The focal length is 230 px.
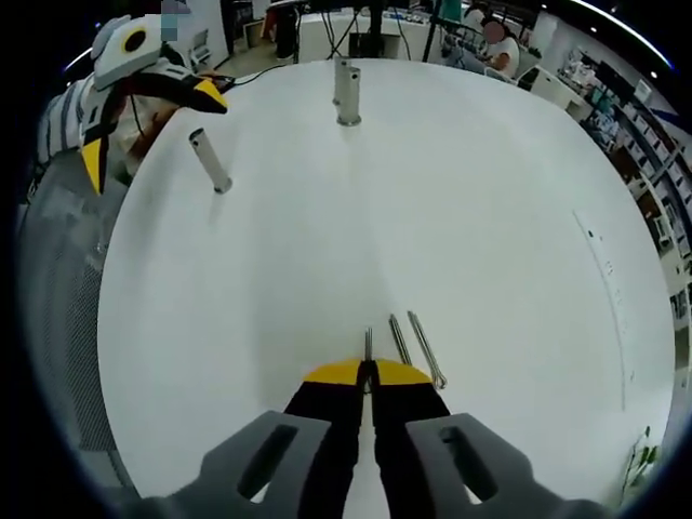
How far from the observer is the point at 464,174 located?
18.7 cm

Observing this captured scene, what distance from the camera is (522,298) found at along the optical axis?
139 mm

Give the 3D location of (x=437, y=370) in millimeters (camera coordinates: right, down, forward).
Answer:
(47, 64, 119)

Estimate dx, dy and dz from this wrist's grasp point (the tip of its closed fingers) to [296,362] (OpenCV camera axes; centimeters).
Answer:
(-3.9, -0.4, -0.7)

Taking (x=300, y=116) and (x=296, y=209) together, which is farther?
(x=300, y=116)

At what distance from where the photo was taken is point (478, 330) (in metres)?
0.130

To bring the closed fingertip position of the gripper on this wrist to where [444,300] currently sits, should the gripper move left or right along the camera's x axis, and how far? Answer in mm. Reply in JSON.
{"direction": "right", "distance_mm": 51}

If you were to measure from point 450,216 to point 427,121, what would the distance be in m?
0.143

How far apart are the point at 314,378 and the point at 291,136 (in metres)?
0.216

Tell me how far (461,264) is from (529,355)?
8.8 cm

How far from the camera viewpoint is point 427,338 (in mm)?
127

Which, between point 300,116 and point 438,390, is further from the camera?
point 300,116

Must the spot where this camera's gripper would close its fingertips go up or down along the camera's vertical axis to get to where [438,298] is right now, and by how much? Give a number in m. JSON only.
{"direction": "up", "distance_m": 0.038}

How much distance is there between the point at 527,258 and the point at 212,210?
0.266m

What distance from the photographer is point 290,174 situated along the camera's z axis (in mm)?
177

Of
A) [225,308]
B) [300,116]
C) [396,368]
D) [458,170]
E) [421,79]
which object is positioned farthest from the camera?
[421,79]

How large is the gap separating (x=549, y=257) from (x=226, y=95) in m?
0.501

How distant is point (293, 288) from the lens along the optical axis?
137 mm

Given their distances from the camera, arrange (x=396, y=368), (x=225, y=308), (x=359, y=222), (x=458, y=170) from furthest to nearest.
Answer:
(x=458, y=170) > (x=359, y=222) > (x=225, y=308) > (x=396, y=368)

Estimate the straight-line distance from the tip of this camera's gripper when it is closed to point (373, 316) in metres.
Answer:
0.031

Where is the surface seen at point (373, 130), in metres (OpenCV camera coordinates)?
(0.016, -0.136, 0.208)

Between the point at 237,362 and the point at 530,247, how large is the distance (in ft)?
0.787

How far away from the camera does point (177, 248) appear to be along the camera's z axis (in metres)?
0.145

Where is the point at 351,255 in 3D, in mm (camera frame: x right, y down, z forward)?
(-4, -4, 148)

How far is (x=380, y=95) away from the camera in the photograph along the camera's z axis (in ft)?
0.811

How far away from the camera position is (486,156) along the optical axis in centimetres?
20.5

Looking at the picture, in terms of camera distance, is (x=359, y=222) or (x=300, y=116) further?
(x=300, y=116)
